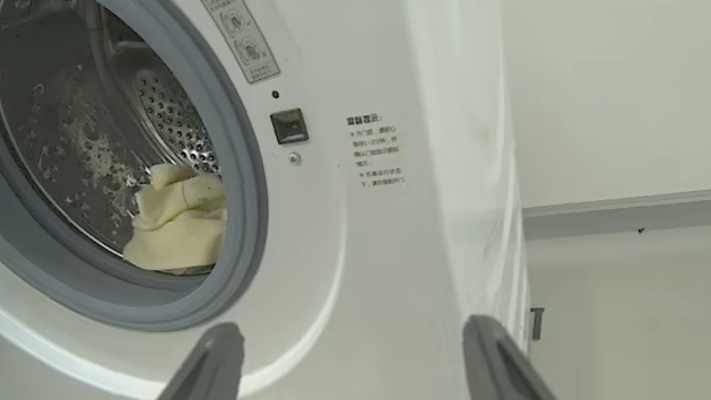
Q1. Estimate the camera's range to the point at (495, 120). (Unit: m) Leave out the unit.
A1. 0.582

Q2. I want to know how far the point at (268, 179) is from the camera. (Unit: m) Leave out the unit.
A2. 0.404

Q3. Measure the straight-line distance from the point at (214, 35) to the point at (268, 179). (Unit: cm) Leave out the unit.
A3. 10.0

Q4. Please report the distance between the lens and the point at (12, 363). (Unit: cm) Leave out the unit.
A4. 59.2

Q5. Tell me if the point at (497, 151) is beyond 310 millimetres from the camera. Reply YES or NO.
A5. YES.

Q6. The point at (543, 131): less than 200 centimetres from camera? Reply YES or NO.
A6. YES.

